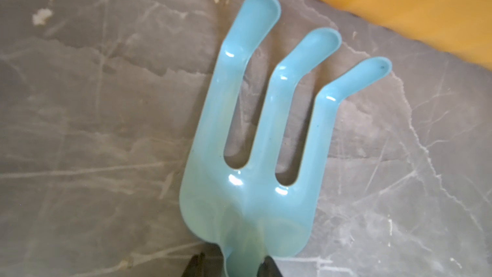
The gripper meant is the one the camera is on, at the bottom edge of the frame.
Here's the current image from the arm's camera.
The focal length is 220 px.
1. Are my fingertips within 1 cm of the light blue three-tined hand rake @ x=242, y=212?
No
